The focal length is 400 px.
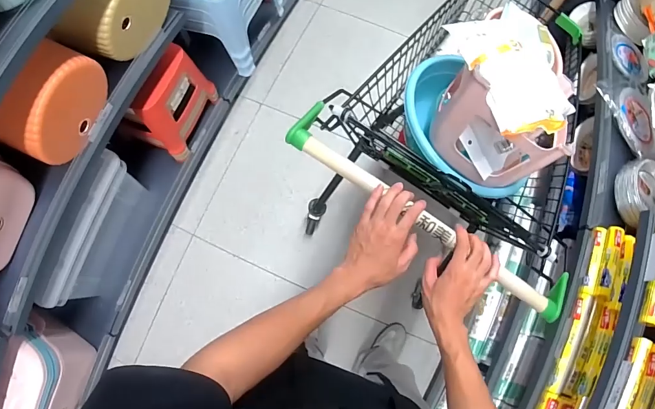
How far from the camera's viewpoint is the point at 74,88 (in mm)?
709

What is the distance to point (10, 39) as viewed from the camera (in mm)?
490

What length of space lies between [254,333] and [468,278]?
0.32 m

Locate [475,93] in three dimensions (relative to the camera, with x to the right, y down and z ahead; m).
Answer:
(0.277, -0.206, 0.688)

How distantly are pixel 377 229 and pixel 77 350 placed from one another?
1.11 metres

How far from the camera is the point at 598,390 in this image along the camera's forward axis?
0.58 meters

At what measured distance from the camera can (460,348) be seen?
514 mm

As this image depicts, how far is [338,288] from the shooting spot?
50.9cm

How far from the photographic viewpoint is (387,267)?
0.55 meters

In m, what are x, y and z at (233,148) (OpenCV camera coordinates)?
(-0.370, -0.220, 1.534)

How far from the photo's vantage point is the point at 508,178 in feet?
2.65

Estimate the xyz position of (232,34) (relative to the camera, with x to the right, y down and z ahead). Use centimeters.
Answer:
(-31.2, -57.2, 122.5)

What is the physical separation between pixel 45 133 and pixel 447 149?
2.811ft

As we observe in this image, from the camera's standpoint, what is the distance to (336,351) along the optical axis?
1.35 m

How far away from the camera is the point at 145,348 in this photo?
1.35 meters

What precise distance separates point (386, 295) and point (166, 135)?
947mm

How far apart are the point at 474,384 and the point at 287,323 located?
0.876 feet
